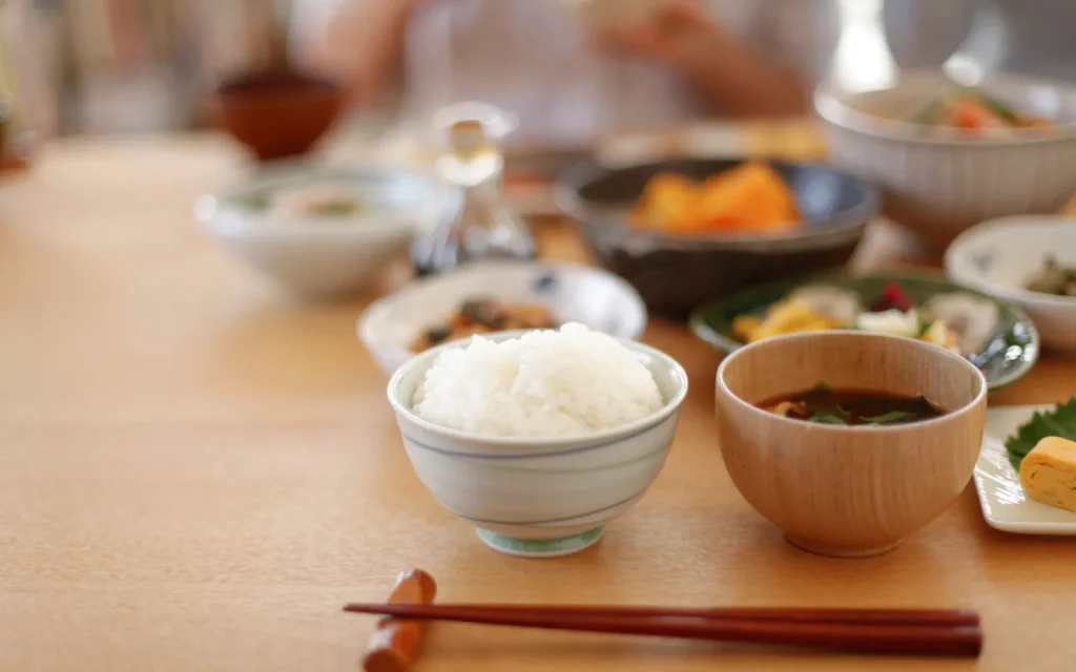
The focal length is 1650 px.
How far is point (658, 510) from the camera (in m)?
0.767
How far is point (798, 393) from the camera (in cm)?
75.6
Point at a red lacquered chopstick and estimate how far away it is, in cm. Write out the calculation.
Position in the image: (723, 626)
Edge pixels: (345, 609), (981, 638)
Size in the image = sqrt((981 - 345)^2 + (638 - 609)^2) = 637 px
Physical size: about 25.6 cm
Depth = focal length * physical size / size in the image = 1650 * 25.6 / 637 = 66.3 cm
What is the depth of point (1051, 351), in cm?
90.4
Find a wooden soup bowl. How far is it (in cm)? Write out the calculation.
Position in the image: (848, 460)
Edge pixels: (721, 433), (979, 445)
Size in the image = sqrt((979 - 721)^2 + (445 - 433)^2) = 258 px
Physical size: about 10.9 cm
Depth = focal length * physical size / size in the image = 1650 * 10.9 / 258 = 69.7 cm
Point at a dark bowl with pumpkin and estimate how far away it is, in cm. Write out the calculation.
Position in the image: (712, 252)
Edge pixels: (580, 229), (861, 232)
Size in the image = sqrt((861 - 580)^2 + (232 - 229)^2) = 281 px
Physical size: about 16.2 cm
Depth = focal length * physical size / size in the image = 1650 * 16.2 / 281 = 95.1 cm
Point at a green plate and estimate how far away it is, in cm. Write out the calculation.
Position in the image: (917, 289)
Edge pixels: (699, 309), (1037, 334)
Size in the image = sqrt((1037 - 699)^2 + (334 - 309)^2) = 339 px
Physical size: about 18.3 cm
Depth = focal length * physical size / size in the image = 1650 * 18.3 / 339 = 89.1 cm
